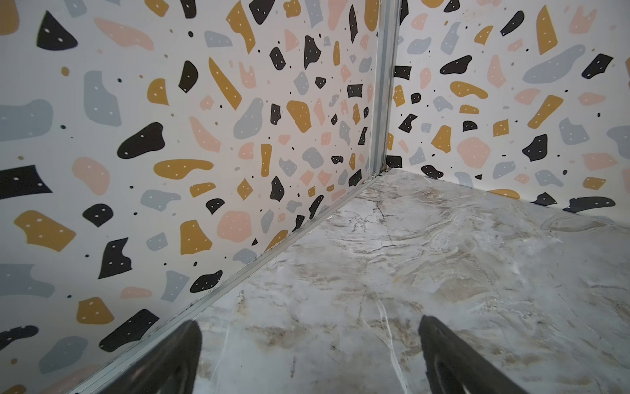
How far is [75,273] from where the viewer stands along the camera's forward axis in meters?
0.228

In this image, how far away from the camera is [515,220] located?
1.178 feet

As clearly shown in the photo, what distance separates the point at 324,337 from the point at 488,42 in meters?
0.507

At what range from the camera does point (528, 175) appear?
1.353 feet

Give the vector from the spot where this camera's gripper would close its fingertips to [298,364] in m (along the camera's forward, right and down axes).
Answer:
(0.119, -0.011, 0.090)

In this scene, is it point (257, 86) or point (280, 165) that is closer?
point (257, 86)

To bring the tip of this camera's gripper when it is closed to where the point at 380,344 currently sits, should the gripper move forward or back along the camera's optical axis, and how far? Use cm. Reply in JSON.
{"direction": "forward", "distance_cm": 12.8}

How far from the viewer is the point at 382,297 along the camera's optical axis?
0.264 metres

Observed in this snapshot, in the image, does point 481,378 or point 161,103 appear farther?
point 161,103

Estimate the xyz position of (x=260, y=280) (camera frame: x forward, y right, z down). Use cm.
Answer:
(29.9, -6.8, 9.2)

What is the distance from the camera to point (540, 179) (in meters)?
0.404

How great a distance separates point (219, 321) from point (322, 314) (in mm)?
119

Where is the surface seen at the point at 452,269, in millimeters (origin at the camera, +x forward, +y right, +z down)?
(289, 185, 75)

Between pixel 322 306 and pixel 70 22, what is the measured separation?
33.9 centimetres

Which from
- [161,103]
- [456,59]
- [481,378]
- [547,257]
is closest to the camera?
[481,378]

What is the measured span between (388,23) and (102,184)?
0.531 metres

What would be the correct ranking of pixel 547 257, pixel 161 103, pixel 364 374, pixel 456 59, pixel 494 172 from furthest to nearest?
pixel 494 172
pixel 456 59
pixel 547 257
pixel 161 103
pixel 364 374

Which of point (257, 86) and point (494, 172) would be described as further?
point (494, 172)

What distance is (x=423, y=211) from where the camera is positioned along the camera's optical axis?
1.309 ft

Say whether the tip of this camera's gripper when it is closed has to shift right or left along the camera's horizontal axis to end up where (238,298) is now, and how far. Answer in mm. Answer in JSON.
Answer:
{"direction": "left", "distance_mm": 91}

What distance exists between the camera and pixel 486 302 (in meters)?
0.248

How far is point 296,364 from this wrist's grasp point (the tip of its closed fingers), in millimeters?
149

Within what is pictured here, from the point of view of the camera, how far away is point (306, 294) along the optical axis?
277mm

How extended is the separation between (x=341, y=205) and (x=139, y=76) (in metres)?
0.345

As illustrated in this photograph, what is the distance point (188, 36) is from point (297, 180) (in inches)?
9.69

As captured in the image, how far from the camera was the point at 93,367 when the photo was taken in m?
0.260

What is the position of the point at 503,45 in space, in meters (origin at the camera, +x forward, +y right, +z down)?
(0.369, 0.319, -0.252)
